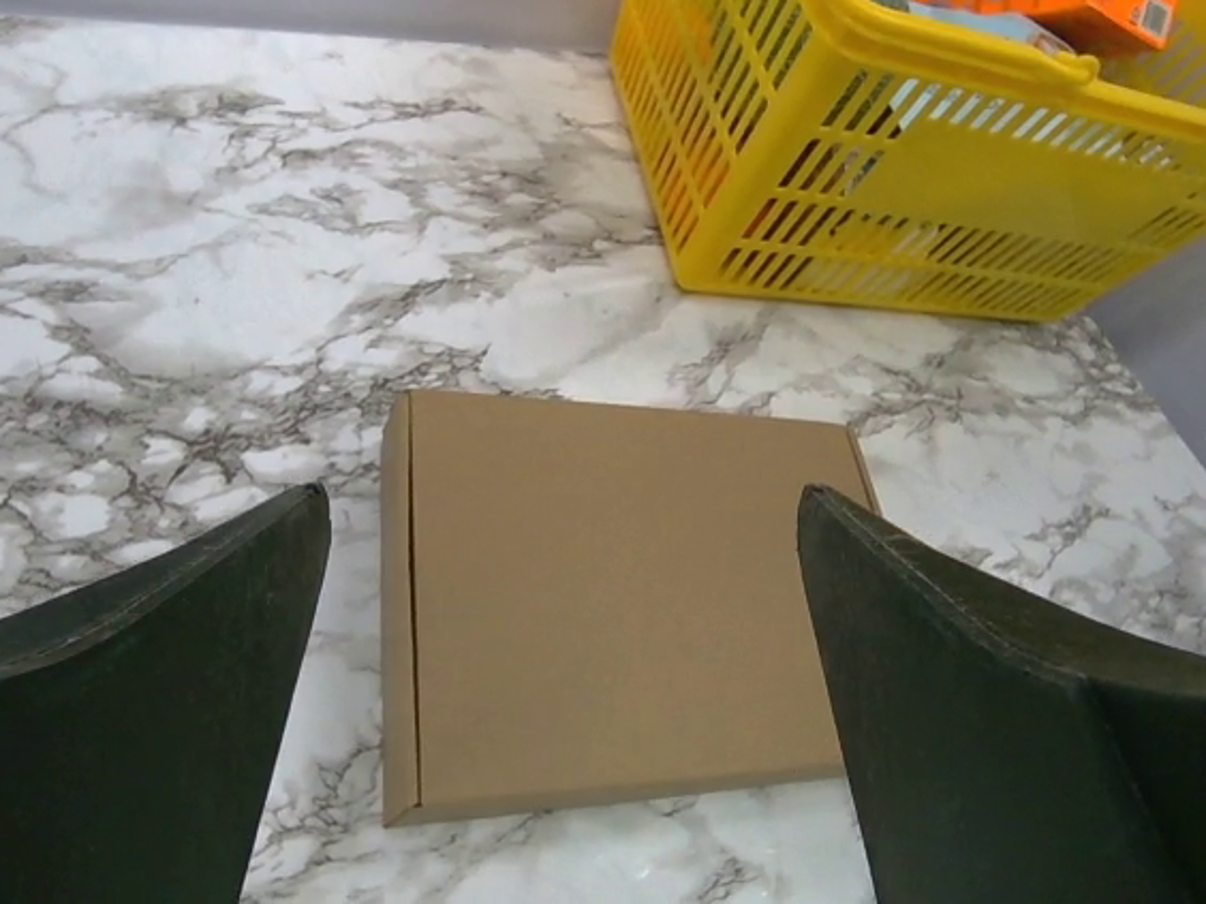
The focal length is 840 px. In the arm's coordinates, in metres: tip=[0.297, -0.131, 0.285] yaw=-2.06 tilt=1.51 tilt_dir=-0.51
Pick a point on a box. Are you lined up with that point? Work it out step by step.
Box: pixel (597, 637)
Where the gripper would land if lowered vertically: (358, 796)
Offset right in the picture ≈ 0.084 m
Offset up in the picture ≈ 0.059 m
Picture right, in the arm's axes = (cos(yaw), sin(yaw)) = (cos(-2.06), sin(-2.06)) = (-0.470, -0.883)
Picture up, in the arm's axes = (-sin(yaw), cos(yaw)) = (0.883, -0.470)
Move = offset right × picture right + offset up × picture up = 0.084 × (-0.470, -0.883) + 0.059 × (0.883, -0.470) = (0.013, -0.102) m
Goal = tip + move = (0.297, -0.131) + (0.013, -0.102) = (0.310, -0.233) m
Distance to move = √(0.013² + (-0.102)²) = 0.103 m
Lined up (within 0.02 m)? 0.103 ≥ 0.02, so no
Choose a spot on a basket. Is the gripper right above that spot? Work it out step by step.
Basket: pixel (843, 150)
Where the gripper would land if lowered vertically: (358, 796)
Offset right in the picture ≈ 0.194 m
Offset up in the picture ≈ 0.319 m
Picture right, in the arm's axes = (cos(yaw), sin(yaw)) = (cos(-2.06), sin(-2.06)) = (-0.470, -0.883)
Picture up, in the arm's axes = (-sin(yaw), cos(yaw)) = (0.883, -0.470)
Move = offset right × picture right + offset up × picture up = 0.194 × (-0.470, -0.883) + 0.319 × (0.883, -0.470) = (0.190, -0.321) m
Goal = tip + move = (0.297, -0.131) + (0.190, -0.321) = (0.487, -0.452) m
Distance to move = √(0.190² + (-0.321)²) = 0.373 m
Lined up (within 0.02 m)? 0.373 ≥ 0.02, so no
